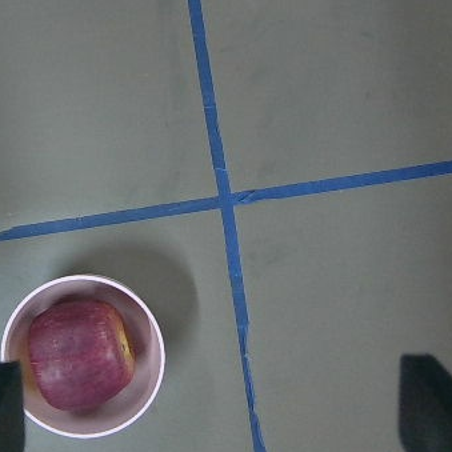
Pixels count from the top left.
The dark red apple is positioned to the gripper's left.
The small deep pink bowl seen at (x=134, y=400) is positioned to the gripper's left.
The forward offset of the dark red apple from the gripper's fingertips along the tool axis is twenty-seven centimetres.
